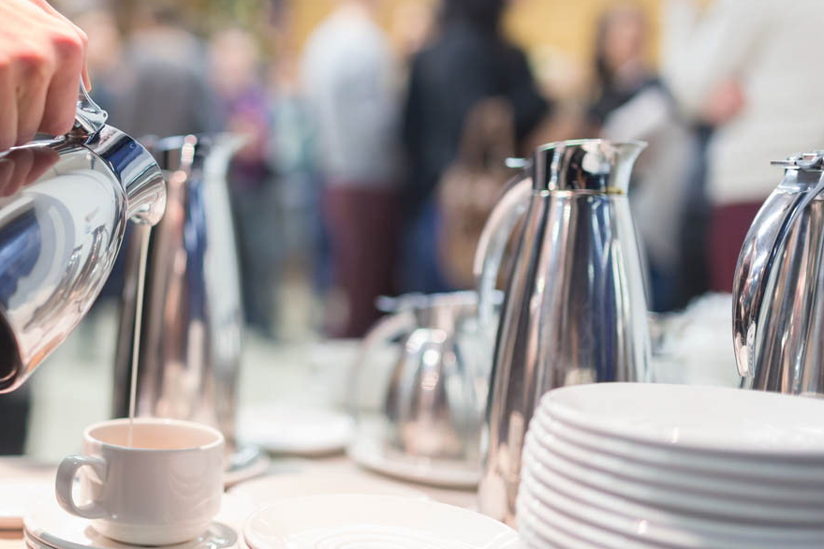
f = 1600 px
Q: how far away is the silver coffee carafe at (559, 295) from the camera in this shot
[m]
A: About 1.143 metres.
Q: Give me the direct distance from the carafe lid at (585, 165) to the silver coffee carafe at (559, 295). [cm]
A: The distance is about 9.4 centimetres.
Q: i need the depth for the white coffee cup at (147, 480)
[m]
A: Maybe 1.075 metres.
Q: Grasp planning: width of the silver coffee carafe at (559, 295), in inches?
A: Roughly 4.8 inches.
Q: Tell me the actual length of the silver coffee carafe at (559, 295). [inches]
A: around 11.0 inches
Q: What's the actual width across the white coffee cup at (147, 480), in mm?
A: Probably around 112 millimetres.
